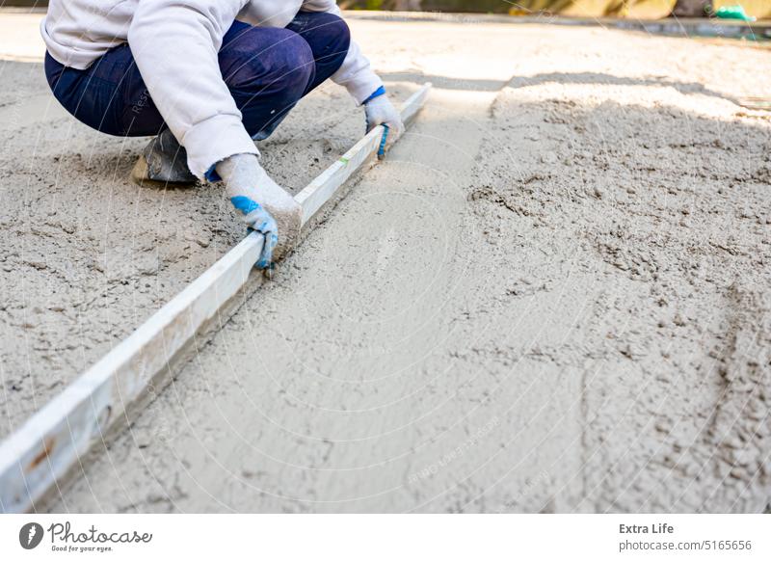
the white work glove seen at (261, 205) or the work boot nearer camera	the white work glove
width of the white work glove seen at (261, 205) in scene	0.09 meters
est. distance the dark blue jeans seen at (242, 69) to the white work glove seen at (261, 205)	0.34 meters
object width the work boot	0.11 meters
